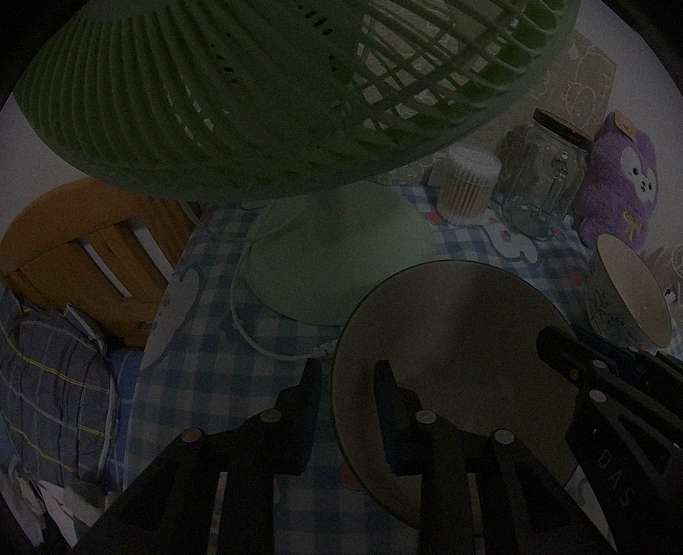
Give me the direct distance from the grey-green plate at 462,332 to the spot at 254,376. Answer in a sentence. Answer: The distance from the grey-green plate at 462,332 to the spot at 254,376 is 13.4 cm.
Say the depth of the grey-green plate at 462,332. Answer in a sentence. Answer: As far as I can tell, the grey-green plate at 462,332 is 13.9 cm from the camera.
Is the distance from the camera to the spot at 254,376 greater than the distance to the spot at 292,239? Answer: No.
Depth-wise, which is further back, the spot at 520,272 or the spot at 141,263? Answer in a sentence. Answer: Ranking the spot at 520,272 and the spot at 141,263 by depth, the farther comes out as the spot at 141,263.
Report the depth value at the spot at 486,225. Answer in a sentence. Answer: The estimated depth of the spot at 486,225 from the camera is 25.1 cm.
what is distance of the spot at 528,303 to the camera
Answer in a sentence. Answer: The distance between the lens and the spot at 528,303 is 11.5 cm.
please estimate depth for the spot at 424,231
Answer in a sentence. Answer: The estimated depth of the spot at 424,231 from the camera is 22.3 cm.
